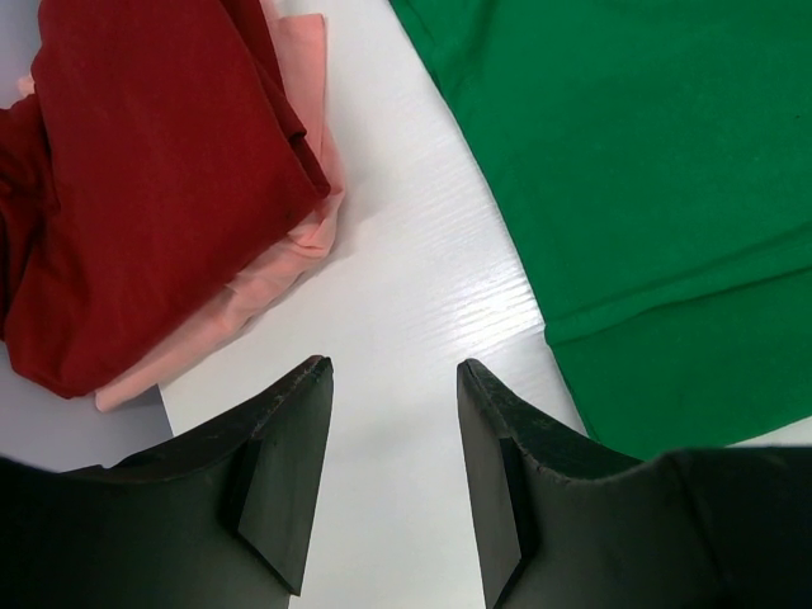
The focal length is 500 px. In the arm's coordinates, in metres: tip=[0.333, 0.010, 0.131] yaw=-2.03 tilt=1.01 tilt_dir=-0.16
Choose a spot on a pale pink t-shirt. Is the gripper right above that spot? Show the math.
Pale pink t-shirt: pixel (300, 37)
Where the gripper would land: (496, 353)
Error right in the image ~ -0.112 m
Error up in the image ~ 0.188 m
Image right, in the arm's axes = (cos(yaw), sin(yaw)) = (cos(-2.03), sin(-2.03)) = (-0.443, -0.896)
Image up, in the arm's axes = (-sin(yaw), cos(yaw)) = (0.896, -0.443)
Move = error right * image right + error up * image up = -0.112 * (-0.443, -0.896) + 0.188 * (0.896, -0.443) = (0.218, 0.017) m
Target = tip + move = (0.333, 0.010) + (0.218, 0.017) = (0.551, 0.027) m
Distance to move = sqrt(0.218**2 + 0.017**2) = 0.219 m
Lined up (within 0.02 m)? 0.219 >= 0.02, so no
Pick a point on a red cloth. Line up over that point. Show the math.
Red cloth: pixel (182, 168)
Where the gripper would land: (496, 353)
Error right in the image ~ -0.143 m
Error up in the image ~ 0.095 m
Image right, in the arm's axes = (cos(yaw), sin(yaw)) = (cos(-2.03), sin(-2.03)) = (-0.443, -0.896)
Image up, in the arm's axes = (-sin(yaw), cos(yaw)) = (0.896, -0.443)
Move = error right * image right + error up * image up = -0.143 * (-0.443, -0.896) + 0.095 * (0.896, -0.443) = (0.148, 0.086) m
Target = tip + move = (0.333, 0.010) + (0.148, 0.086) = (0.481, 0.096) m
Distance to move = sqrt(0.148**2 + 0.086**2) = 0.171 m
Lined up already (within 0.02 m)? 0.171 >= 0.02, so no
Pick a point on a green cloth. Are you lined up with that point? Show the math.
Green cloth: pixel (638, 130)
Where the gripper would land: (496, 353)
Error right in the image ~ 0.070 m
Error up in the image ~ 0.103 m
Image right, in the arm's axes = (cos(yaw), sin(yaw)) = (cos(-2.03), sin(-2.03)) = (-0.443, -0.896)
Image up, in the arm's axes = (-sin(yaw), cos(yaw)) = (0.896, -0.443)
Move = error right * image right + error up * image up = 0.070 * (-0.443, -0.896) + 0.103 * (0.896, -0.443) = (0.061, -0.108) m
Target = tip + move = (0.333, 0.010) + (0.061, -0.108) = (0.394, -0.098) m
Distance to move = sqrt(0.061**2 + (-0.108)**2) = 0.124 m
Lined up (within 0.02 m)? 0.124 >= 0.02, so no
